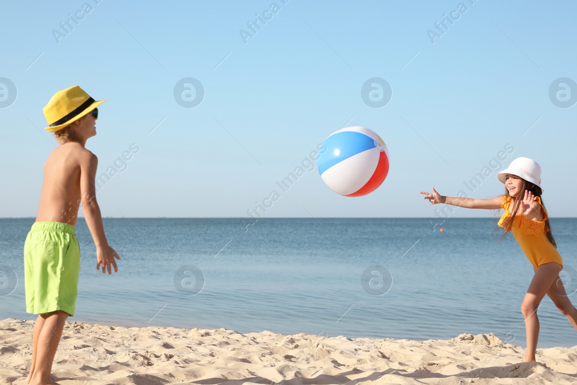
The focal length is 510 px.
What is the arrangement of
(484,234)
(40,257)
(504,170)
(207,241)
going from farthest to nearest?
(484,234) > (207,241) > (504,170) > (40,257)

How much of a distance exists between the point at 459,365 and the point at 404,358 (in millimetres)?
507

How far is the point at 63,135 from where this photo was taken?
11.8 ft

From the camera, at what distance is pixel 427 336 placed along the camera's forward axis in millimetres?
7015

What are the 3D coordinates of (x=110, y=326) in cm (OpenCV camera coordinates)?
(-239, 179, 684)

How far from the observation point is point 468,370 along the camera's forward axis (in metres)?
4.48

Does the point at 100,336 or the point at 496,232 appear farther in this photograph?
the point at 496,232

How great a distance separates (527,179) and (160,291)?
8.11 meters

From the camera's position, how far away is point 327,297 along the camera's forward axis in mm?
9899

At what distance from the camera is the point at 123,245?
1094 inches

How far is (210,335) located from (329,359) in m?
1.92

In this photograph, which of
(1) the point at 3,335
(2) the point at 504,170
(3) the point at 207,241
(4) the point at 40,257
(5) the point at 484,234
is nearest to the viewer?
(4) the point at 40,257

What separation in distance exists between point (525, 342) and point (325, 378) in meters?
3.93

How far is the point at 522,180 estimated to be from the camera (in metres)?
4.54

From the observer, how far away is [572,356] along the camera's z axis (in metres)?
5.26

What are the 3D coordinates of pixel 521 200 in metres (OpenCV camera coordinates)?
(2.08, 0.07, 4.57)

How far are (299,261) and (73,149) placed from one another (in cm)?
1502

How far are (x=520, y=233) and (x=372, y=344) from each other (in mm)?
2079

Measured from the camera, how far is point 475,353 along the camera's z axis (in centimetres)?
526

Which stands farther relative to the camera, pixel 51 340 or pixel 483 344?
pixel 483 344

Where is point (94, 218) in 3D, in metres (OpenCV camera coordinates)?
(-1.26, 0.17, 3.31)

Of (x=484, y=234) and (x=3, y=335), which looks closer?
(x=3, y=335)

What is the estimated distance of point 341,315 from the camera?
8149mm
